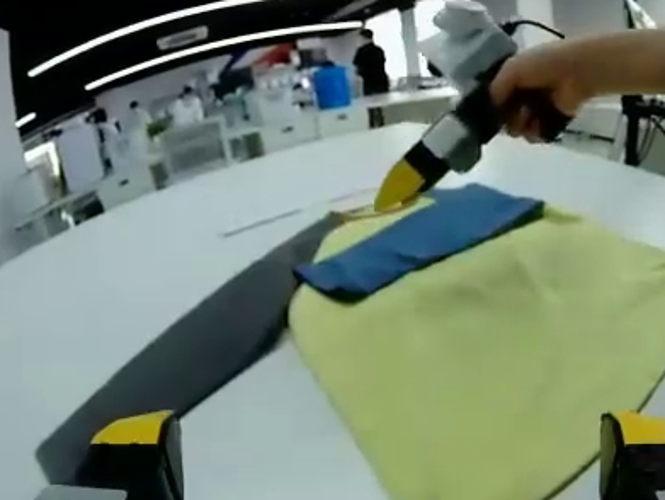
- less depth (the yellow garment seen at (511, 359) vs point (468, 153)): yellow garment seen at (511, 359)
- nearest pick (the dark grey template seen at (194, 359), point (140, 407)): point (140, 407)
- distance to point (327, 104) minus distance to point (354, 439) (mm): 2521
